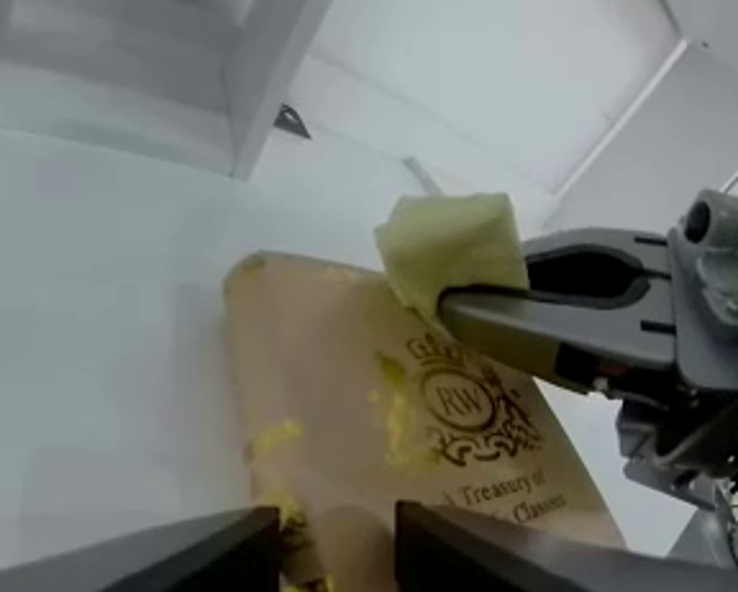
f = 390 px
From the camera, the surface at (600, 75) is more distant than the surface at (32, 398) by 20 inches.
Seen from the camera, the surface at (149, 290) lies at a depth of 7 inches.
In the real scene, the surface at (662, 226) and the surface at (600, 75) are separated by 12 inches, point to point.
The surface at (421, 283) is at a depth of 7 inches.
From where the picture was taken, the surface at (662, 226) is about 25 inches away.
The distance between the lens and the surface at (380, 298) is 7 inches.
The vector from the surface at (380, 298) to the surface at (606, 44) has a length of 28 inches.
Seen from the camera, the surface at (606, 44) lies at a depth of 23 inches.
